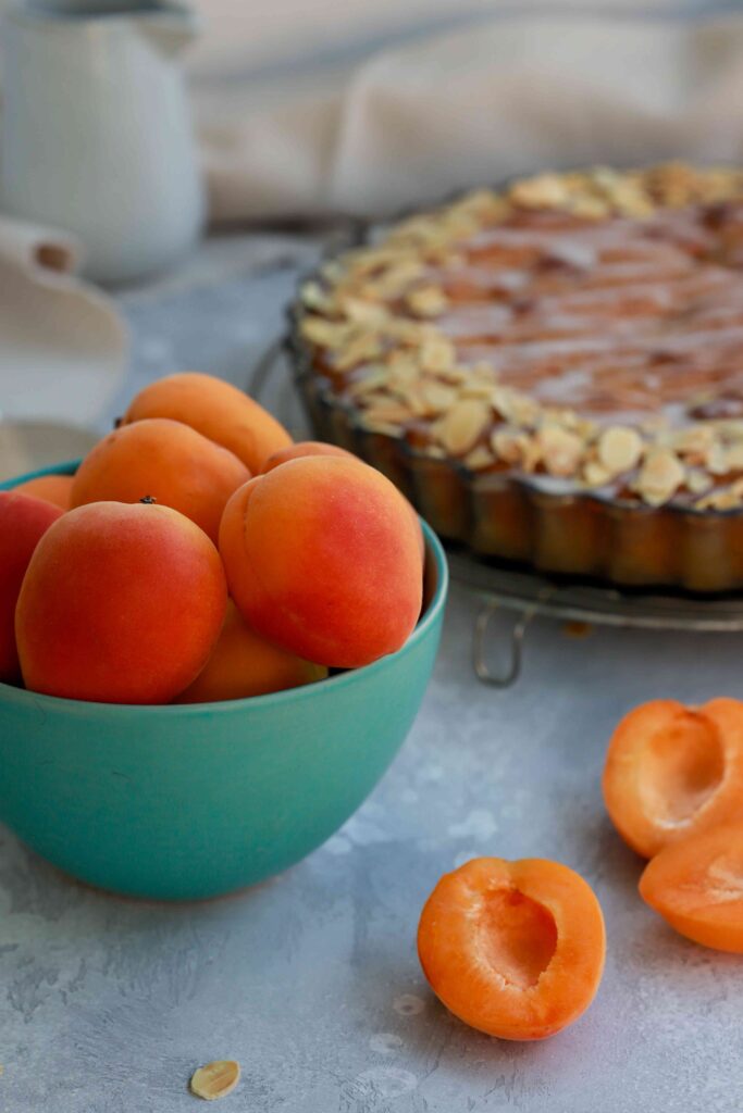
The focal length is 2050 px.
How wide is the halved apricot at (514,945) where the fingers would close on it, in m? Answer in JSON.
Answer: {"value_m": 0.043}
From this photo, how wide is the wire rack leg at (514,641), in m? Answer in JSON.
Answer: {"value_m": 0.015}
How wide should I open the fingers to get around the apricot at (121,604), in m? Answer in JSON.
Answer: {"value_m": 0.046}
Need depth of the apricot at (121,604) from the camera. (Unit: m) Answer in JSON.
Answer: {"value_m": 0.447}
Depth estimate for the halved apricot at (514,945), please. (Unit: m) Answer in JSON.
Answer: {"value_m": 0.475}
